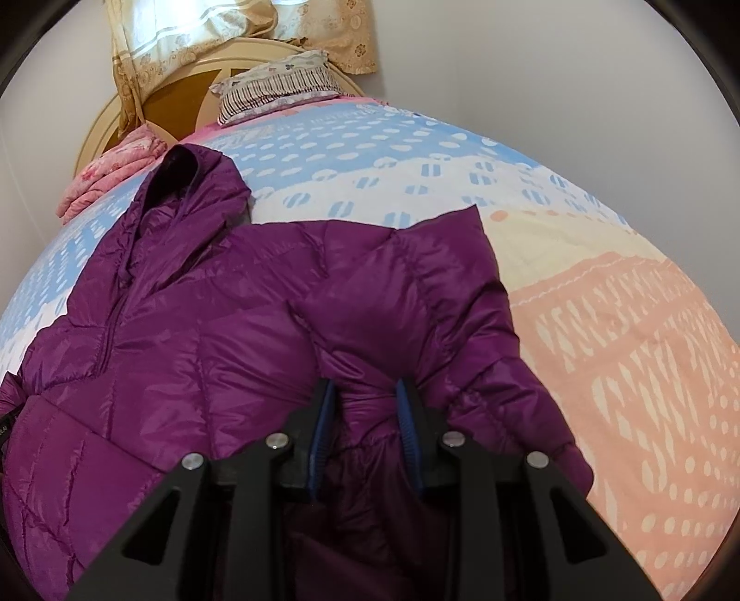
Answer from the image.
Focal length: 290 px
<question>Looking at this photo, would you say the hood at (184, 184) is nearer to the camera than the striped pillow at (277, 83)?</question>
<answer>Yes.</answer>
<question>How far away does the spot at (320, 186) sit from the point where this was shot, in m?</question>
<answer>The camera is 0.27 m from the spot at (320, 186).</answer>
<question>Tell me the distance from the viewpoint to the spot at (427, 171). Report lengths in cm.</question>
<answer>That's 27 cm.</answer>
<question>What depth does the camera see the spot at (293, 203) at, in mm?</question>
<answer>Depth: 255 mm.</answer>
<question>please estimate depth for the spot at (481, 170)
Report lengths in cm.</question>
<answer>Somewhere near 27 cm.</answer>
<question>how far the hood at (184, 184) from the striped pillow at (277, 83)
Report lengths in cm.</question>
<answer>108 cm or so.</answer>
